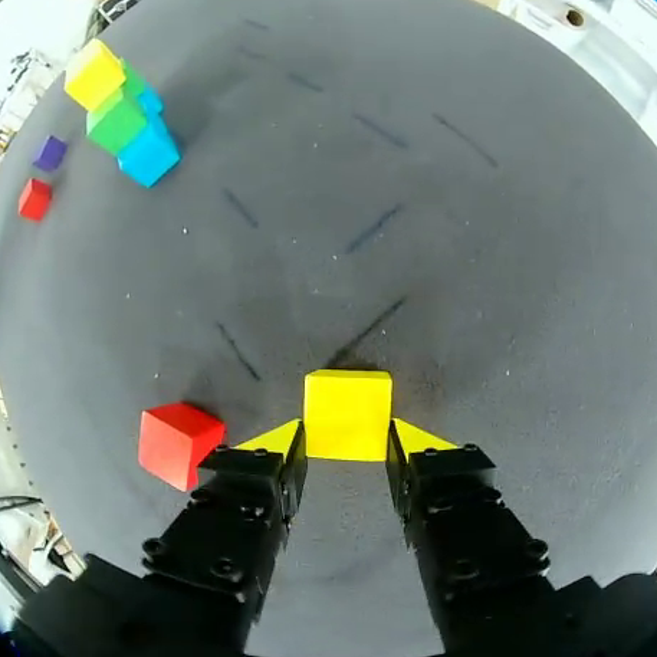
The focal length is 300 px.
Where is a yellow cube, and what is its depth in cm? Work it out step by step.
Position in the image: (345, 403)
Endpoints: (303, 413), (389, 417)
Size in pixels = √((389 - 303)² + (417 - 413)²) = 86 px
True size ≈ 2.9 cm
Distance from the camera = focal length × true size / size in pixels = 300 × 2.9 / 86 = 10.1 cm
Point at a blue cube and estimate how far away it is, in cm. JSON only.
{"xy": [151, 154], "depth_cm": 13.5}
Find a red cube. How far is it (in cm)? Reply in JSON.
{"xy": [180, 434], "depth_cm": 10.4}
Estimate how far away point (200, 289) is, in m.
0.14
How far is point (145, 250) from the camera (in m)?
0.15
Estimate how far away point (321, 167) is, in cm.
14.3
